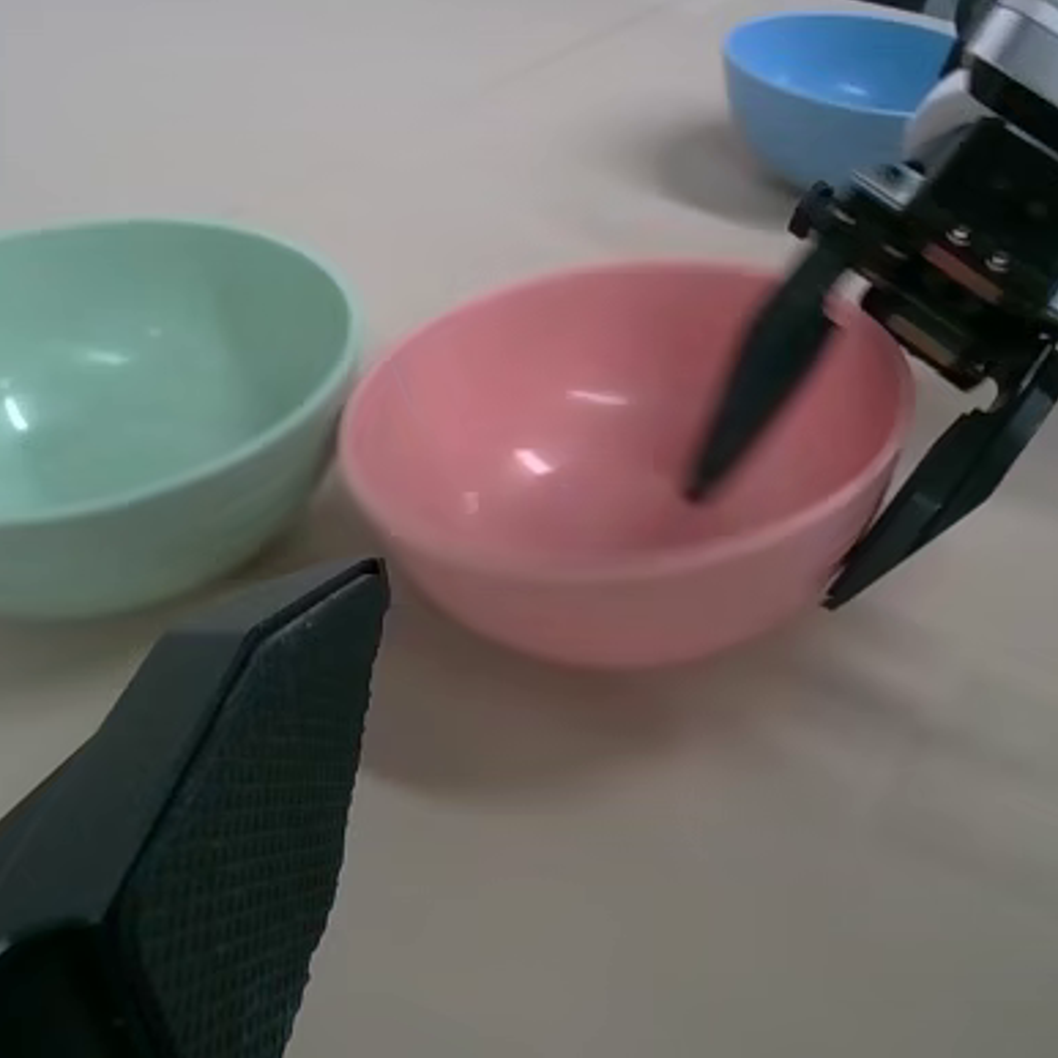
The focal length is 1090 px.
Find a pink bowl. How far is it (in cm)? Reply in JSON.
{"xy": [518, 449], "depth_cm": 29.7}
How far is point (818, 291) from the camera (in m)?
0.24
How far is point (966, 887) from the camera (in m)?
0.21
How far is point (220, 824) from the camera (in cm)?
6.6
